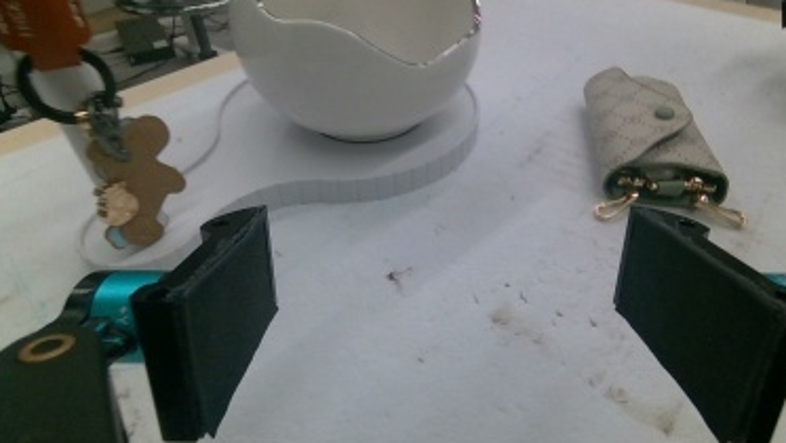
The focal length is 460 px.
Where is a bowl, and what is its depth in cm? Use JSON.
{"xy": [357, 43], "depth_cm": 19.8}
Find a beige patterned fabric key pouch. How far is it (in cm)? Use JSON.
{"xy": [660, 169], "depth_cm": 23.8}
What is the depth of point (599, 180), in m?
0.26
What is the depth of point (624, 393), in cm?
16.8
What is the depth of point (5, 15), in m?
0.13
